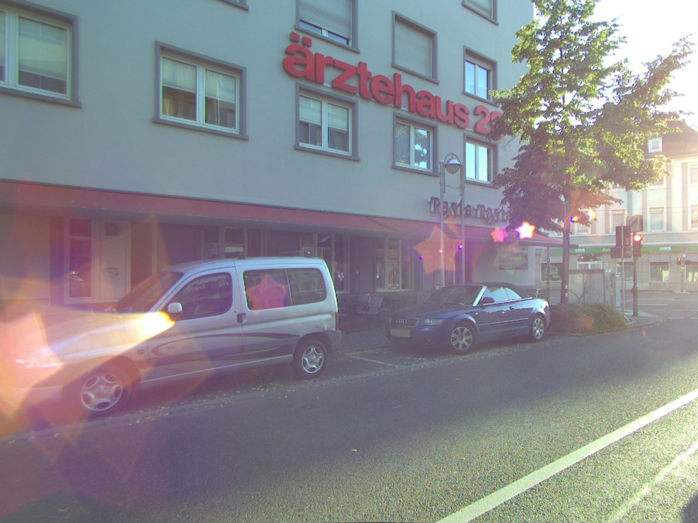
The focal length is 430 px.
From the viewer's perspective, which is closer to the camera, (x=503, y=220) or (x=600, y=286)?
(x=600, y=286)

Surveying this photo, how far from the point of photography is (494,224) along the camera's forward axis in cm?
1624

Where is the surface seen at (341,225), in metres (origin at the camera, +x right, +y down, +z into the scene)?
(-0.17, -0.78, 9.88)

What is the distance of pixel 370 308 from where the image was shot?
1148 centimetres

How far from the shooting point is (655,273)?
35892 mm

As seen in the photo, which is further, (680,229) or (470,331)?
(680,229)

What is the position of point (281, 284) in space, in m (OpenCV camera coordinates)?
(-0.96, 0.32, 6.20)

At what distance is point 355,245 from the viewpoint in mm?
12516

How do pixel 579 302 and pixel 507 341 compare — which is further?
pixel 579 302

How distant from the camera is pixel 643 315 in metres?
14.0

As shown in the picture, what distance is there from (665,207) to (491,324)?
36801 millimetres

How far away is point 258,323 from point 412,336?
343 cm

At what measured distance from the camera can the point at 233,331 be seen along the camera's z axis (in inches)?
223

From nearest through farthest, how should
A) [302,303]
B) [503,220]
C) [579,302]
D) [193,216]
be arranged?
[302,303] < [193,216] < [579,302] < [503,220]

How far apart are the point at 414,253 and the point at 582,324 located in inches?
209

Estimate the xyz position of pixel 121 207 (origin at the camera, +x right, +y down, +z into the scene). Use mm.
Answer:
(-3795, -863, 7458)

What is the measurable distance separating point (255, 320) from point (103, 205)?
348 cm

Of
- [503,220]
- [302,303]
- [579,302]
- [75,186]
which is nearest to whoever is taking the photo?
[302,303]

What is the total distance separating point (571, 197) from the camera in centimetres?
1367

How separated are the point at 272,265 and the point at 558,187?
36.8 ft

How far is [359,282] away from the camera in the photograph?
41.1 feet

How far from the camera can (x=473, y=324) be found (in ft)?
27.7

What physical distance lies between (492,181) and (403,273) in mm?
4102
